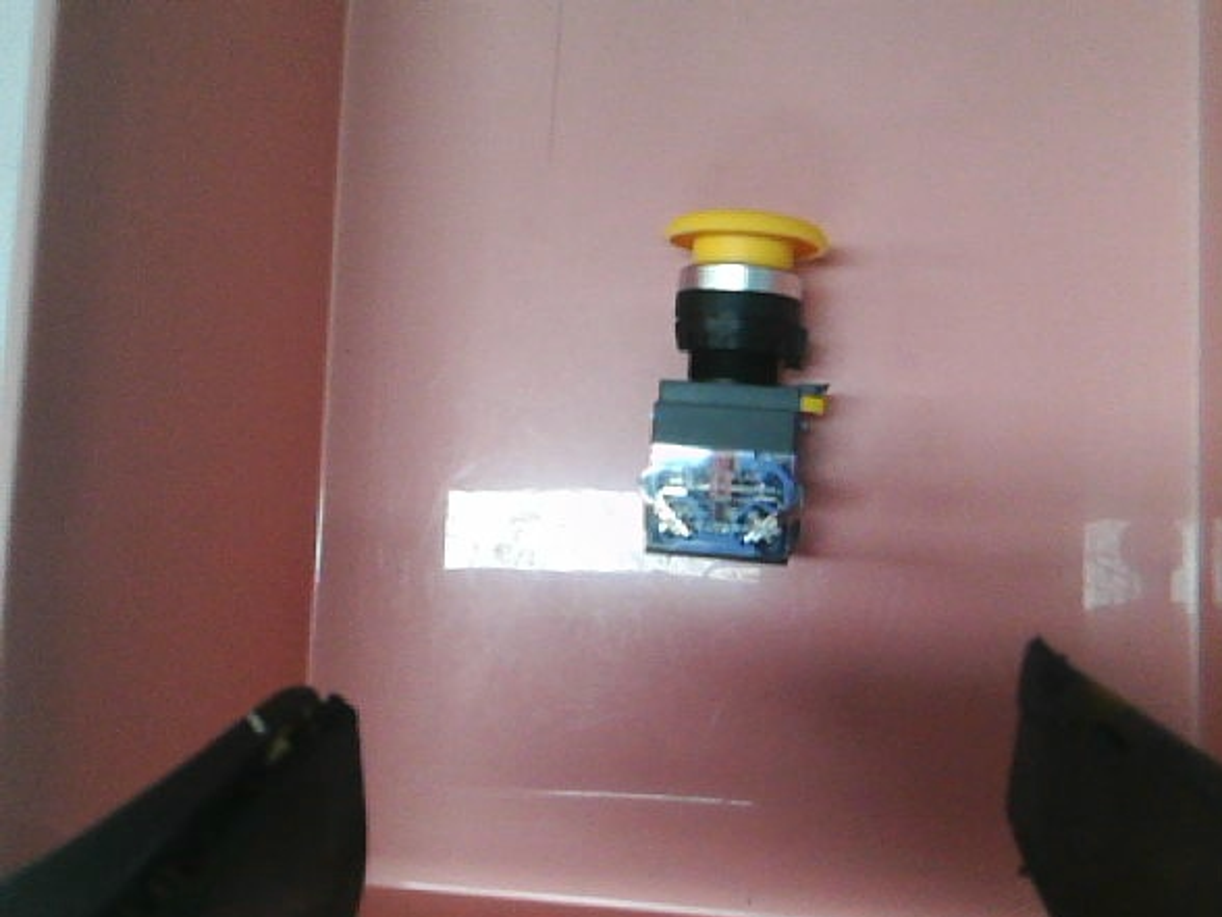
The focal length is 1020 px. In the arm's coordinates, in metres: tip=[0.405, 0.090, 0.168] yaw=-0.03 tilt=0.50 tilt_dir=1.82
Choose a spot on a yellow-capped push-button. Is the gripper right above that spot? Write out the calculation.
Yellow-capped push-button: at (722, 233)
Where the gripper would land: (766, 669)
Error right in the image ≈ -0.004 m
Error up in the image ≈ 0.101 m
Image right, in the arm's axes = (cos(yaw), sin(yaw)) = (cos(-0.03), sin(-0.03)) = (1.000, -0.030)
Image up, in the arm's axes = (-sin(yaw), cos(yaw)) = (0.030, 1.000)
Move = error right × image right + error up × image up = -0.004 × (1.000, -0.030) + 0.101 × (0.030, 1.000) = (-0.001, 0.101) m
Target = tip + move = (0.405, 0.090) + (-0.001, 0.101) = (0.404, 0.191) m
Length of the move = √((-0.001)² + 0.101²) = 0.101 m
Lined up (within 0.02 m)? 0.101 ≥ 0.02, so no
